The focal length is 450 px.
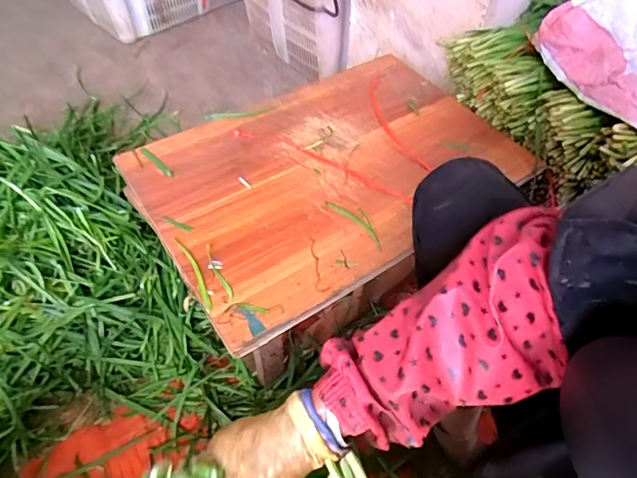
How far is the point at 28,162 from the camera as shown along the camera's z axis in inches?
31.41

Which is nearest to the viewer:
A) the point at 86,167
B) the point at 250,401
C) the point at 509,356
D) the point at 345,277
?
the point at 509,356

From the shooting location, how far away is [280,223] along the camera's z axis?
0.607 metres

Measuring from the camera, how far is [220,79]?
3.832ft

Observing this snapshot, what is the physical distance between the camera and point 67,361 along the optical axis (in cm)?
75.1

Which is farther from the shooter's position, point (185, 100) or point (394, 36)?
point (185, 100)

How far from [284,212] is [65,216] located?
402mm

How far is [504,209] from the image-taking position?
477 millimetres

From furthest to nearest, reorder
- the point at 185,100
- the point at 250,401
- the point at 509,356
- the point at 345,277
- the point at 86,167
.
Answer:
1. the point at 185,100
2. the point at 86,167
3. the point at 250,401
4. the point at 345,277
5. the point at 509,356

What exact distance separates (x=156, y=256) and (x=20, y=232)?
0.206m

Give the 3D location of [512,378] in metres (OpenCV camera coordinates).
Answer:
(0.133, 0.096, 0.303)

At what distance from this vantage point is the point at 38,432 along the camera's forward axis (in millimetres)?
701

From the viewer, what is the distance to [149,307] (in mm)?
781

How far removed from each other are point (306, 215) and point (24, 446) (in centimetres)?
53.2

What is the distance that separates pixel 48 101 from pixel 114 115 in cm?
19.9

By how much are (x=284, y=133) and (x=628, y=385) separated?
0.591m

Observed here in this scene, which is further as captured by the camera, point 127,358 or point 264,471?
point 127,358

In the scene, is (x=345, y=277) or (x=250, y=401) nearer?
(x=345, y=277)

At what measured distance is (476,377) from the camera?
306 mm

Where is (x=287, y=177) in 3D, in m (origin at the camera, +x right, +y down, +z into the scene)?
(-0.044, -0.089, 0.654)

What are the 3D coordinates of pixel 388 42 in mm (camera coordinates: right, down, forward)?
(146, -406, 921)

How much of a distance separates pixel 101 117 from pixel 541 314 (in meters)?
1.112

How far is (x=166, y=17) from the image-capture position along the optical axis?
4.275ft
